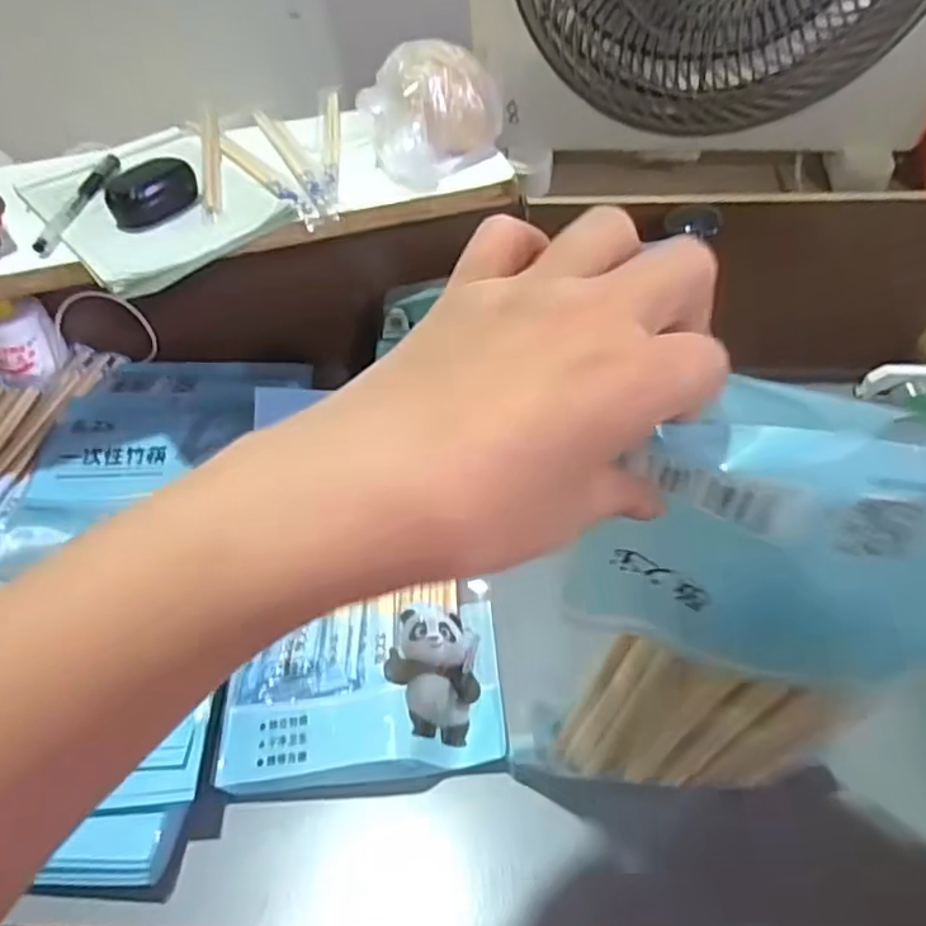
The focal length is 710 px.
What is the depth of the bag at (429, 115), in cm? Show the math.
Opposite edges: (374, 150), (494, 81)
Physical span parallel to the image plane: about 11.1 cm
Span in the image = sqrt((494 - 374)^2 + (150 - 81)^2) = 138 px
Depth = focal length * physical span / span in the image = 710 * 11.1 / 138 = 57.1 cm
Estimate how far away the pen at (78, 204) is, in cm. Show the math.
Opposite edges: (116, 156), (36, 253)
Physical span parallel to the image plane: about 9.9 cm
Span in the image = sqrt((116 - 36)^2 + (253 - 156)^2) = 126 px
Depth = focal length * physical span / span in the image = 710 * 9.9 / 126 = 55.8 cm
